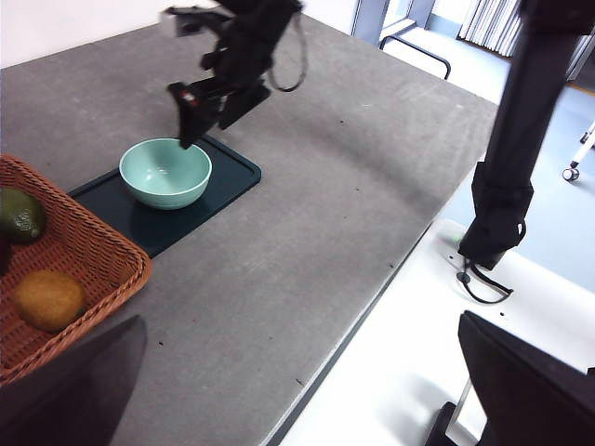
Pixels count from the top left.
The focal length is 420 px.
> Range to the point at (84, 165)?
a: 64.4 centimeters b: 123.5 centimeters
a
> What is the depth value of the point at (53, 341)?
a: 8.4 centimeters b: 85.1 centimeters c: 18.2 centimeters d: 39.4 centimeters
d
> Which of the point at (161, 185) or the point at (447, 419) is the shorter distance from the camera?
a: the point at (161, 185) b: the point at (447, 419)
b
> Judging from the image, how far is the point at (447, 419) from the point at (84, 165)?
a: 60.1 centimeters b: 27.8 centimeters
a
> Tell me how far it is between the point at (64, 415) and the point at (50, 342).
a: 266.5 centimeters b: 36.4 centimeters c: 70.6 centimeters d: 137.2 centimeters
b
